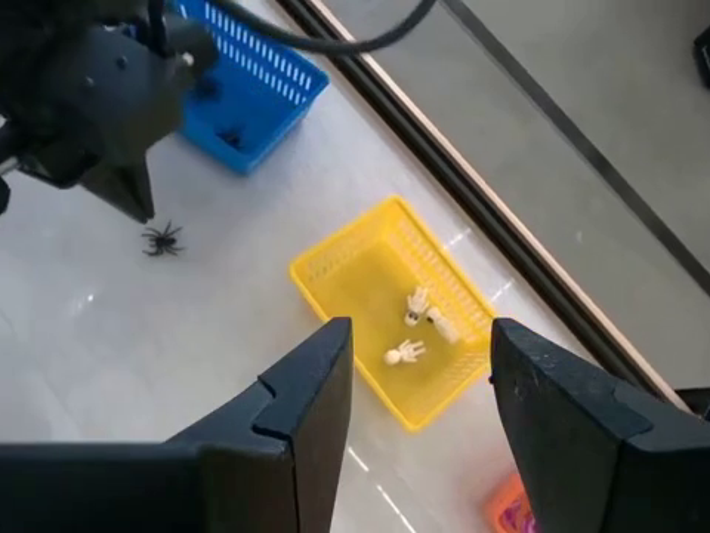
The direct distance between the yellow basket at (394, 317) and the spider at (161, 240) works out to 20.3 centimetres.
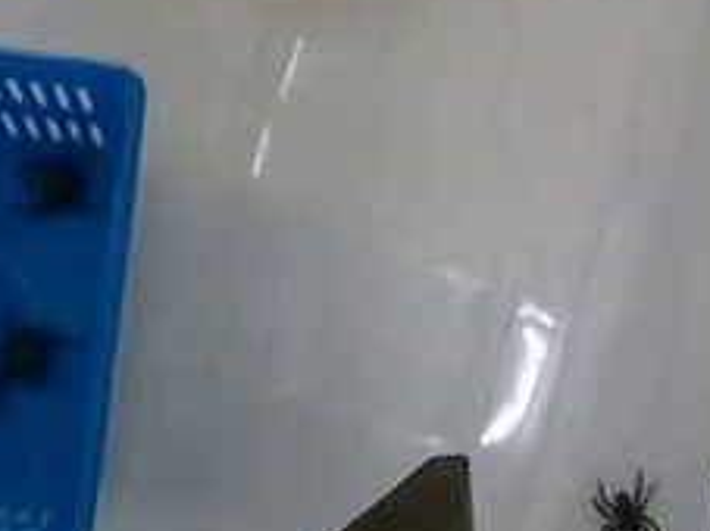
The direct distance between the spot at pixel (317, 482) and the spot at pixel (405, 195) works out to 11.2 centimetres.
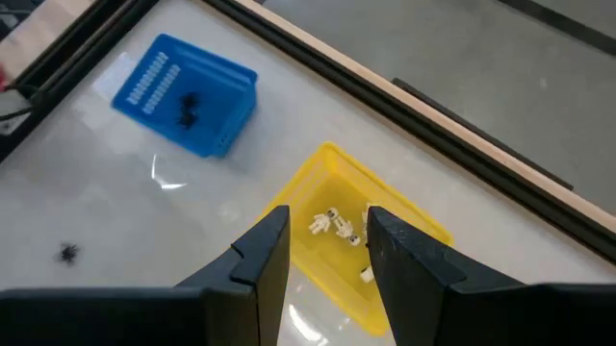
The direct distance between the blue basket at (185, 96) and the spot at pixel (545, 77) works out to 140.5 centimetres.
